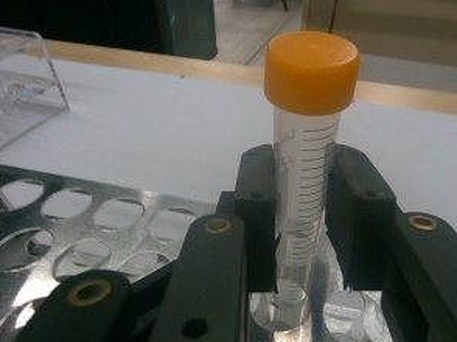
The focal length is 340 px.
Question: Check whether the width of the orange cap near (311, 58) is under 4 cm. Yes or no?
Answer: Yes.

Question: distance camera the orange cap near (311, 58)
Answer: About 6 cm.

